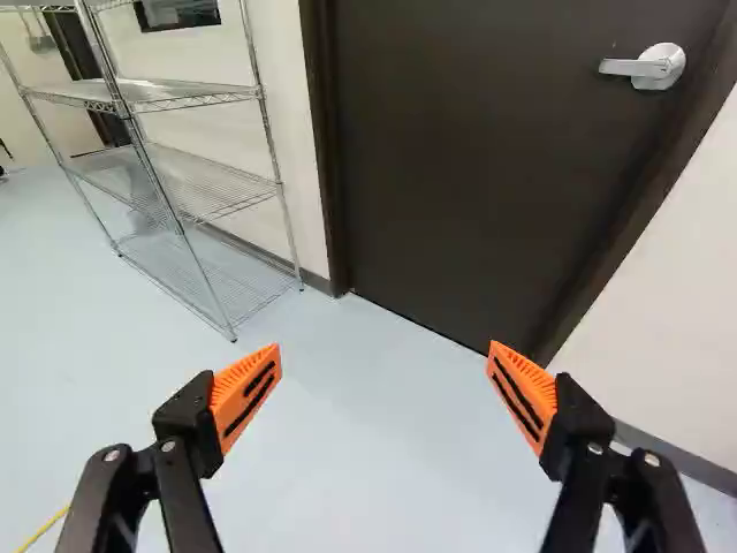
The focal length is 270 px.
distance from the closed dark door seen at x=484, y=151 to pixel x=220, y=174 is roughly 117.3 cm
Measured from the camera, pixel x=301, y=396 is 101.0 cm away.
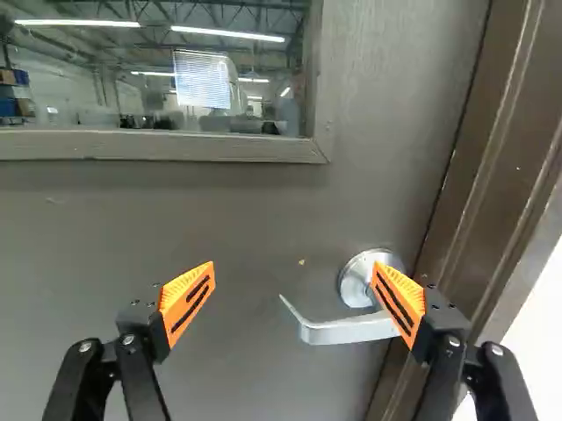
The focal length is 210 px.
distance from pixel x=473, y=353 to pixel x=490, y=383 is roughly 1.3 cm
Measured from the camera, pixel x=81, y=390 is 8.1 cm away.
